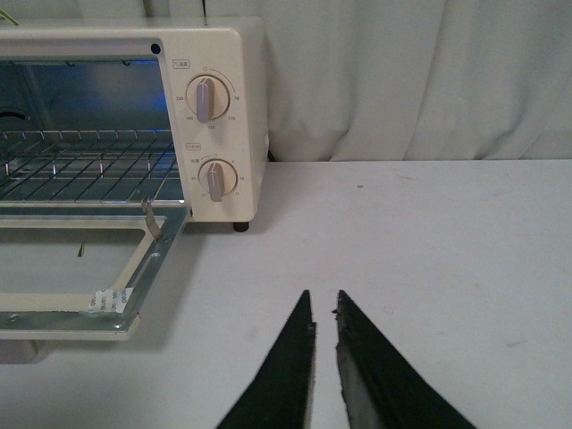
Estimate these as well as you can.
distance left right from fingers to the oven at <245, 107> (mm)? 44 millimeters to the left, approximately.
What is the depth gap between the gripper fingertips and the oven at <245, 107>, along the approach direction only (mm)? Still 234 millimeters.
